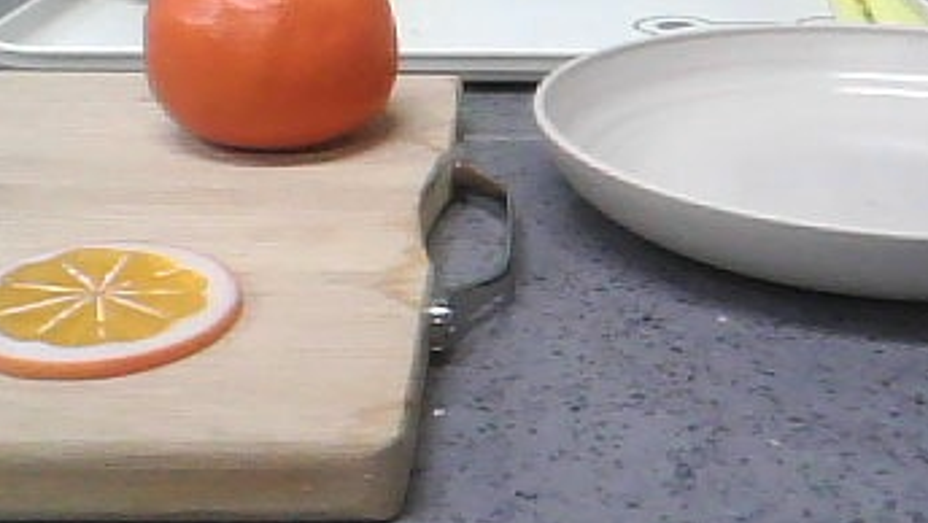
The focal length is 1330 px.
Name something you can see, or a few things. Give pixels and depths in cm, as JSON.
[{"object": "orange toy mandarin", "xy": [260, 39], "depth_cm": 34.3}, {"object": "metal cutting board handle", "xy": [454, 179], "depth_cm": 38.0}]
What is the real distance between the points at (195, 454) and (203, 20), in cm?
15.5
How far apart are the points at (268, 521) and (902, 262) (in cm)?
14.7
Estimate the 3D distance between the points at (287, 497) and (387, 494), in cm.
1.7
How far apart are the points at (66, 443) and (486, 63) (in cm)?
28.4
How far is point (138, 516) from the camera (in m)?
0.23
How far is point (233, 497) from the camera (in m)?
0.23
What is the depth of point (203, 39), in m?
0.35
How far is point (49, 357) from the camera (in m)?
0.25
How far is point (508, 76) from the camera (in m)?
0.49
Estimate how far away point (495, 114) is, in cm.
49.0
